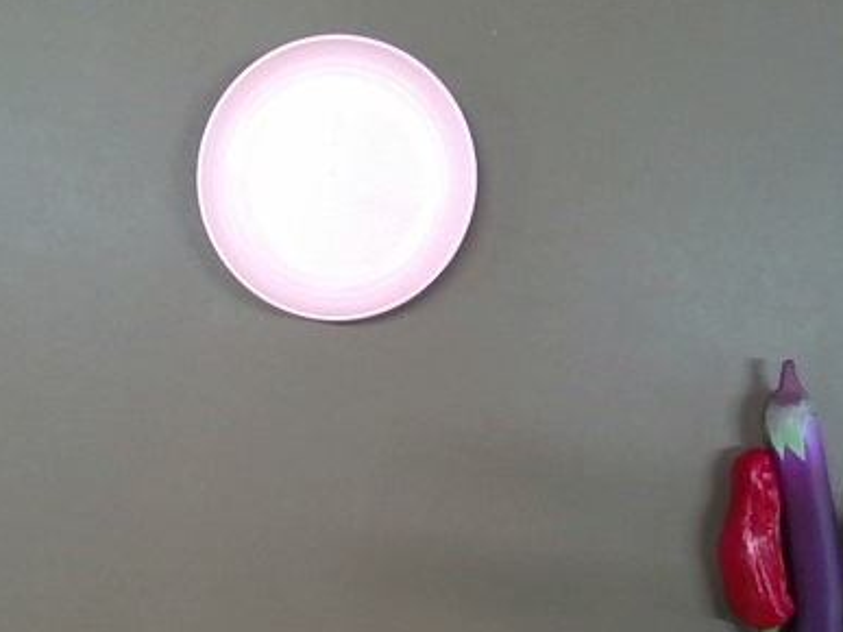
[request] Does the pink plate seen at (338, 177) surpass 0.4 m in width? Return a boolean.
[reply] false
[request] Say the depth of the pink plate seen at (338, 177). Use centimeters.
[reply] approximately 61.7 cm
